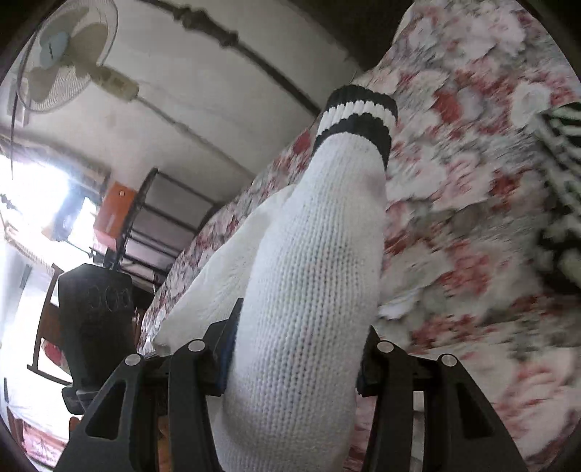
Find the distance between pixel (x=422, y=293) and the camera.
21 cm

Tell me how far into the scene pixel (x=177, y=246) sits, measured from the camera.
134 cm

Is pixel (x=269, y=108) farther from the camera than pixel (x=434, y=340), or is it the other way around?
pixel (x=269, y=108)

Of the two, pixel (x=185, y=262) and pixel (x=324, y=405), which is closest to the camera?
pixel (x=324, y=405)

